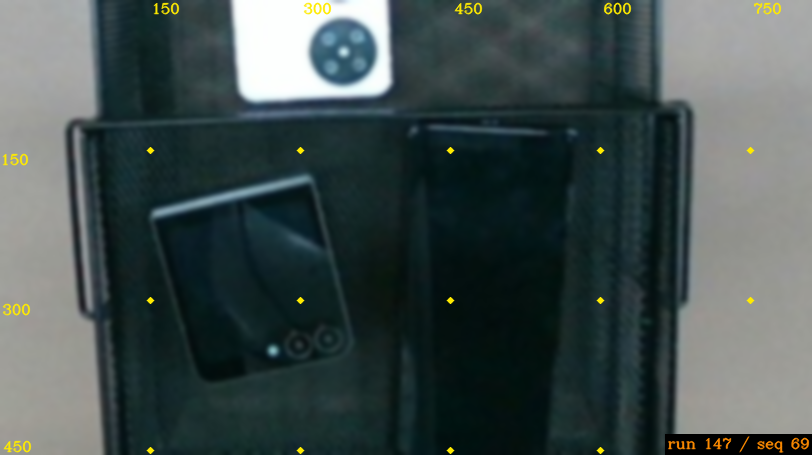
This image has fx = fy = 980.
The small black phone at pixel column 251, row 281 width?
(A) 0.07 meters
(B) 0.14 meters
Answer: A
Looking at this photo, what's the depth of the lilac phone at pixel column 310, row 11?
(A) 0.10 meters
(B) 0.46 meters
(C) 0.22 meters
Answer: B
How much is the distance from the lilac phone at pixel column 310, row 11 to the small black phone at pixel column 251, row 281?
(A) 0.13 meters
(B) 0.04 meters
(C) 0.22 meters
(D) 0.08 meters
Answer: A
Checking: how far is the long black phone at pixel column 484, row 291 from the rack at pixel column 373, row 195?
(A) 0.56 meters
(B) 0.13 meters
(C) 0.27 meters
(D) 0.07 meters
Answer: D
